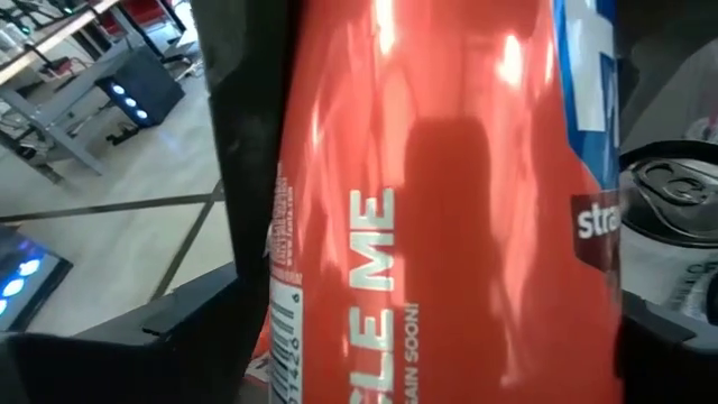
Operator: which is nearer, pixel <119, 25> or pixel <138, 196>
Robot: Looks like pixel <138, 196>.
Operator: For this image, is pixel <80, 228> less than 4.3m away from the camera?
Robot: Yes
Operator: How far away does pixel <200, 82> sit from the point where this was shot? A rough figure will do.
Robot: It's 3.1m away.
Operator: Where along the depth axis is pixel <7, 118>, counting from the camera? A rough figure will do.
Robot: I'd say 2.7m.
Operator: I'm trying to tell which is farther from the camera, pixel <215, 283> or pixel <585, 221>.
Robot: Pixel <215, 283>, I'd say.
